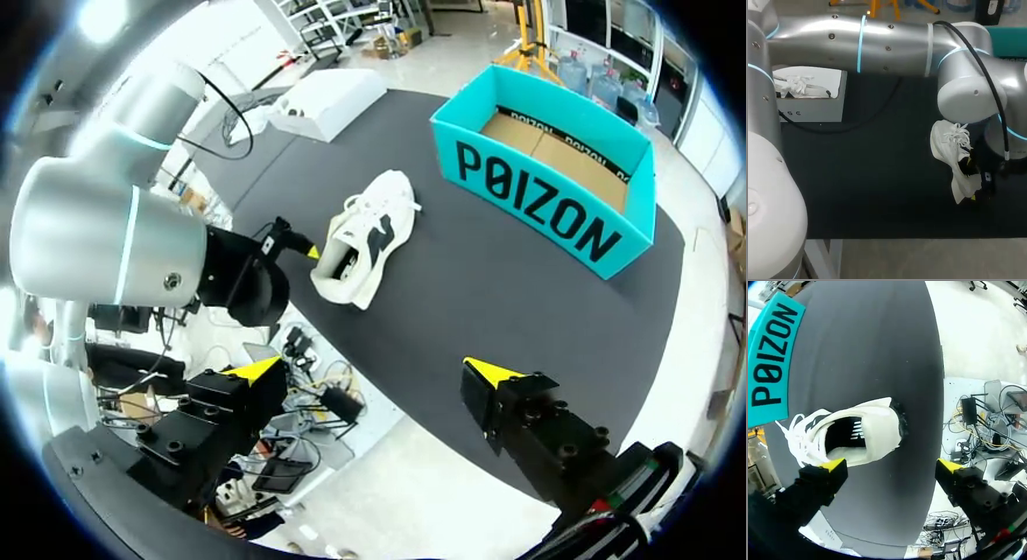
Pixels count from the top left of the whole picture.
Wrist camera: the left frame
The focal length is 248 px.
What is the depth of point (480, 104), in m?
0.422
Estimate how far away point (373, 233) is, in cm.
40.7
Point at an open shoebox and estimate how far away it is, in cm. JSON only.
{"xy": [548, 175], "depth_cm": 26.1}
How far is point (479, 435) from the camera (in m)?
0.315
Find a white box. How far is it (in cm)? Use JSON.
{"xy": [325, 99], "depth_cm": 69.3}
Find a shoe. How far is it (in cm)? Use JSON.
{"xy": [366, 232], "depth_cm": 39.6}
